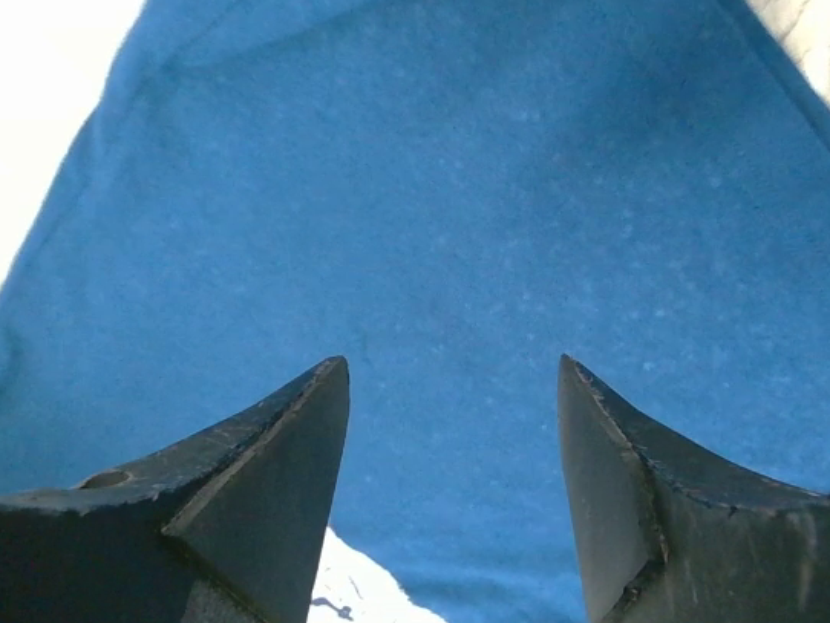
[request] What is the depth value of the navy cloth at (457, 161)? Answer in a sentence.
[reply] Along the camera's viewing axis, the navy cloth at (457, 161) is 20.8cm out.
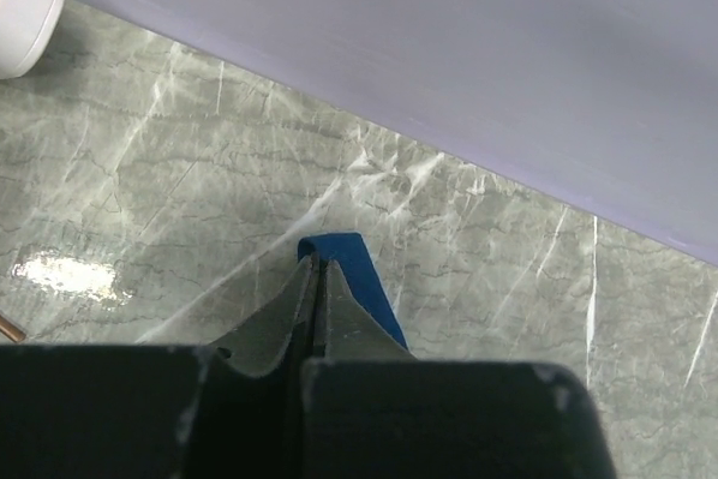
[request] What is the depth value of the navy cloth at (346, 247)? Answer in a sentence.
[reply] Along the camera's viewing axis, the navy cloth at (346, 247) is 16.8cm out.
